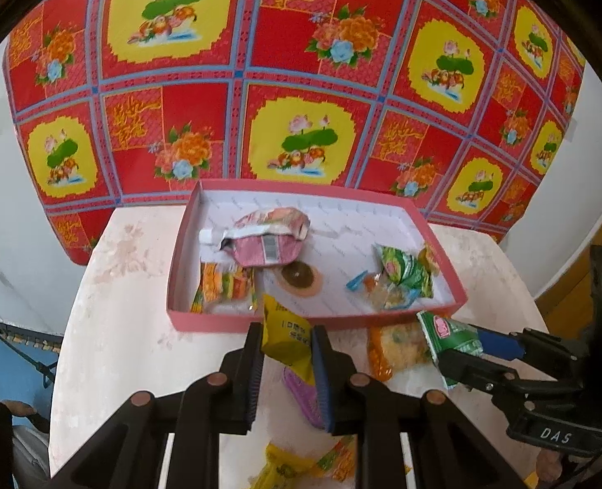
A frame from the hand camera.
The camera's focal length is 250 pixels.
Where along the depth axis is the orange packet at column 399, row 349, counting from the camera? around 178 millimetres
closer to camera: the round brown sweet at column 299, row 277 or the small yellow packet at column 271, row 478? the small yellow packet
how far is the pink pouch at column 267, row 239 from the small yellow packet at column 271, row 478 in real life around 171 millimetres
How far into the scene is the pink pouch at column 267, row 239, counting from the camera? around 194 millimetres
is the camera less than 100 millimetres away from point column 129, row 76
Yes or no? no
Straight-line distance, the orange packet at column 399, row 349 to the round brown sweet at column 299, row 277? around 106 millimetres
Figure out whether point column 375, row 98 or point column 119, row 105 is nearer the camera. point column 119, row 105
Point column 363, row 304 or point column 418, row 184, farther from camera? point column 418, row 184
